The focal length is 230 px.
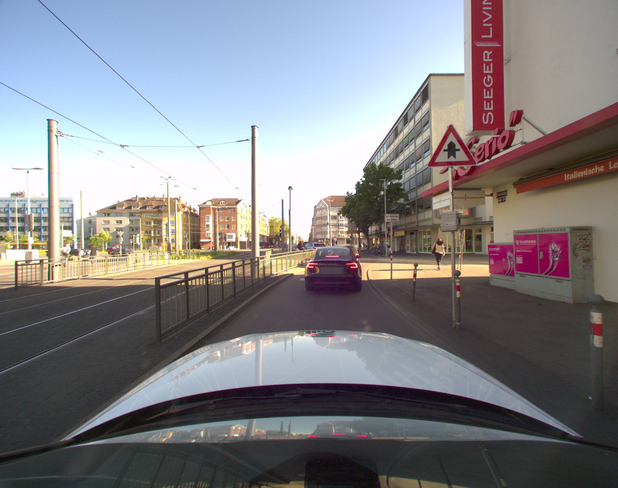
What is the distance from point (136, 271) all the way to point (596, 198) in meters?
18.3

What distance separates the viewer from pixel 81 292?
7.36m

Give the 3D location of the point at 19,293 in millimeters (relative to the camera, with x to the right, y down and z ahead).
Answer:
(-9272, 1574, 7306)

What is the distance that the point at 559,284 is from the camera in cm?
542

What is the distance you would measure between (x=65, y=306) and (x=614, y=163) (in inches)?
478

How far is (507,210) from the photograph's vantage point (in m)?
7.38

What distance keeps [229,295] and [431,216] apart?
83.9 feet

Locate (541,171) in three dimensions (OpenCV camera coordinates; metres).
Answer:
(6.17, -1.90, 6.26)

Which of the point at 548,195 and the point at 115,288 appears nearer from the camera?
the point at 548,195

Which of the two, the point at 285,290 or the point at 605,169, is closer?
the point at 605,169

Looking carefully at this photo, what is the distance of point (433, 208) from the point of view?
9.19m

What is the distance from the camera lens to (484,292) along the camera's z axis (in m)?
6.58

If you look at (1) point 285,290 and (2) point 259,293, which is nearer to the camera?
(2) point 259,293

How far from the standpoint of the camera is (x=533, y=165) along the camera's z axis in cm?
578

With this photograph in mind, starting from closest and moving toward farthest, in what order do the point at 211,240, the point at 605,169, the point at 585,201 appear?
the point at 605,169 → the point at 585,201 → the point at 211,240

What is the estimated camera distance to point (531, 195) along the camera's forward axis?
6.58m

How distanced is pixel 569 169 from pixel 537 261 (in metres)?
2.24

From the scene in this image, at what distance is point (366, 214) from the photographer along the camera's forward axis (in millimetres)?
27707

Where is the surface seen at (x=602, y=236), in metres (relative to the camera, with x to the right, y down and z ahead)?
(6.26, -0.12, 5.01)

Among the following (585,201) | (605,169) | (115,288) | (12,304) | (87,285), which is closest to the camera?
(605,169)

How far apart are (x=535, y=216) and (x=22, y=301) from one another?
561 inches

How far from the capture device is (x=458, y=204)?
8249 millimetres

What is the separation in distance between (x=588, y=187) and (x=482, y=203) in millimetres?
2863
